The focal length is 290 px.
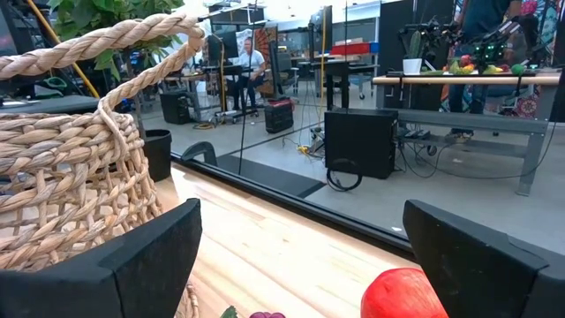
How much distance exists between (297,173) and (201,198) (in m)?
2.339

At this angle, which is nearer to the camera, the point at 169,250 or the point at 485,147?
the point at 169,250

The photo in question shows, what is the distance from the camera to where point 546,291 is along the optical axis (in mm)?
57

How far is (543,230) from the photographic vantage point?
5.744 feet

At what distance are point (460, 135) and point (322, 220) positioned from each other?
2787 millimetres

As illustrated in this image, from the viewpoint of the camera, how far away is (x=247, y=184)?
0.561 metres

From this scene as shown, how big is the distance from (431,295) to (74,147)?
0.931ft

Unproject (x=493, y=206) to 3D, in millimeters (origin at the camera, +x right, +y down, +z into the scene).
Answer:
(1543, 334, 2040)

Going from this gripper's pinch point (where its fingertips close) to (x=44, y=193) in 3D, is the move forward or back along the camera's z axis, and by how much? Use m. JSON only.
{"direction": "forward", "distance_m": 0.071}

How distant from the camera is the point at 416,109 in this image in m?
2.658

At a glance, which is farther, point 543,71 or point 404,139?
point 404,139

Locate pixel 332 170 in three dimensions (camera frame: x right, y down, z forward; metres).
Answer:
(0.523, 0.110, 2.890)

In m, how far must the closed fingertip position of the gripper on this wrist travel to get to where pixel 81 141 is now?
0.177

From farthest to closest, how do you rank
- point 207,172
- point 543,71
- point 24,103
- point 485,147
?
point 485,147, point 543,71, point 24,103, point 207,172

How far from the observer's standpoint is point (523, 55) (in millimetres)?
2329

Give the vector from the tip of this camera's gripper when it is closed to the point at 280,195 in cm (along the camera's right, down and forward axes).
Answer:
(-1.1, 4.5, 39.9)

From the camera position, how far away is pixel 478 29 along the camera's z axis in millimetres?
2518

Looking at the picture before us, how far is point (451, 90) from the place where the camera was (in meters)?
2.613

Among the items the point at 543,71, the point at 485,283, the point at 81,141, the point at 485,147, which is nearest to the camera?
the point at 485,283

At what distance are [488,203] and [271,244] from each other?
7.541 feet

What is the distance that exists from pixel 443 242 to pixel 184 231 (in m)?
0.079

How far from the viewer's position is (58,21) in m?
0.501

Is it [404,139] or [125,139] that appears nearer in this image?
[125,139]

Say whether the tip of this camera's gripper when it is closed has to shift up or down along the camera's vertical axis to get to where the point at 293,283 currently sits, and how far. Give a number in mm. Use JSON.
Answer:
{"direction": "down", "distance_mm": 122}

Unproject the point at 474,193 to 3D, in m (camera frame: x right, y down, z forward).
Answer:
(1.534, 0.267, 2.235)

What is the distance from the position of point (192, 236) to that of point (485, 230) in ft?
0.286

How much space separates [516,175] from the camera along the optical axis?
2.472 metres
